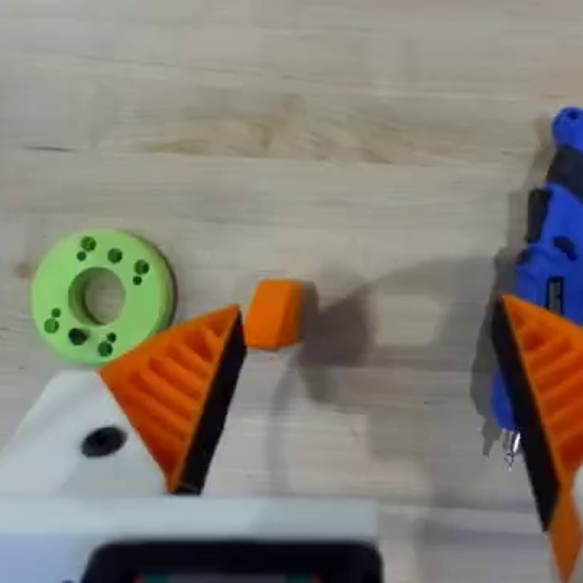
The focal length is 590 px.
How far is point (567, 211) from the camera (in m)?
0.360
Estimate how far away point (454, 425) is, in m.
0.390
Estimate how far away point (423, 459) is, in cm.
39.0
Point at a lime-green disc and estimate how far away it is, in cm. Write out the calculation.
Position in the image: (93, 251)
Endpoints: (39, 329), (160, 255)
Span in the image = √((160 - 39)² + (329 - 255)²) = 142 px
Real span ≈ 9.2 cm
Distance = focal length · real span / span in the image = 590 · 9.2 / 142 = 38.2 cm
